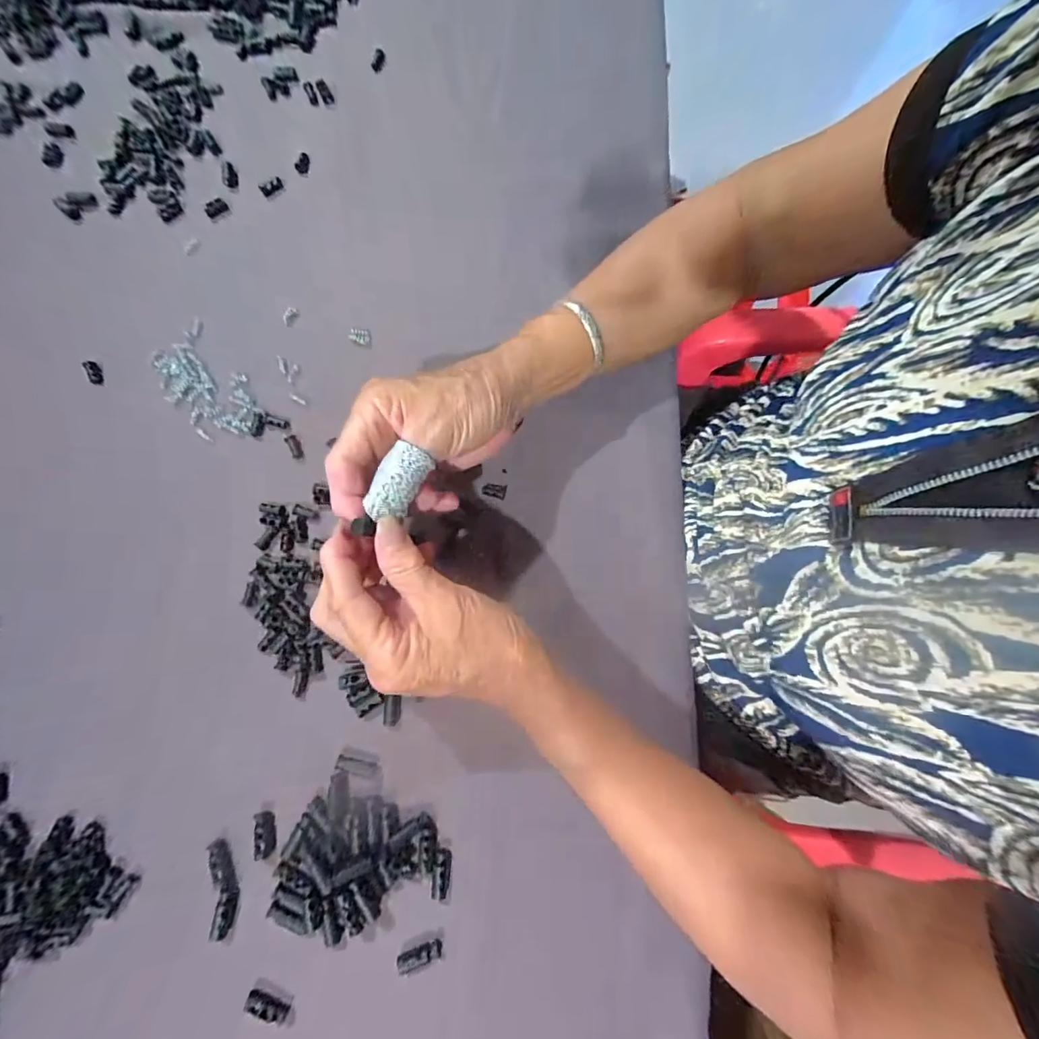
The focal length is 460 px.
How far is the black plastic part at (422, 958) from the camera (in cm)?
26.5
